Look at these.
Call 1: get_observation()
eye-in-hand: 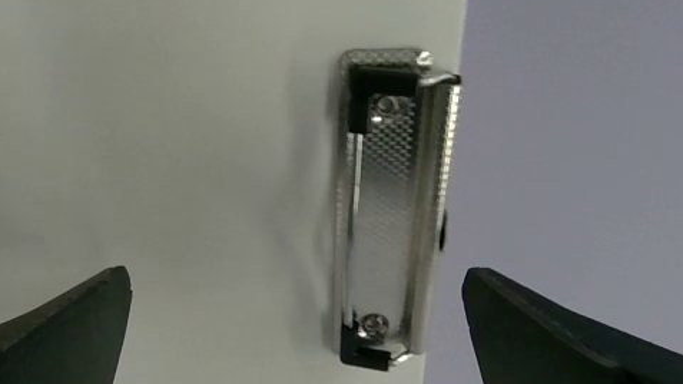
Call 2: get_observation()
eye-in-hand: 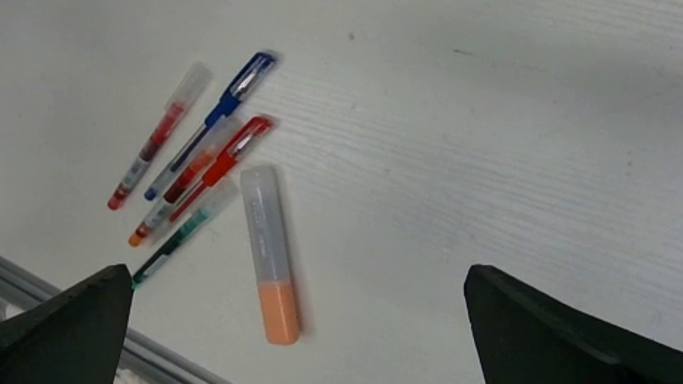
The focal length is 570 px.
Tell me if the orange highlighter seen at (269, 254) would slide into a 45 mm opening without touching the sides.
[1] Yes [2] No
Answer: 1
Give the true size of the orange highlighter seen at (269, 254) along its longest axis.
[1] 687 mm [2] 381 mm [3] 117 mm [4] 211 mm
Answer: 3
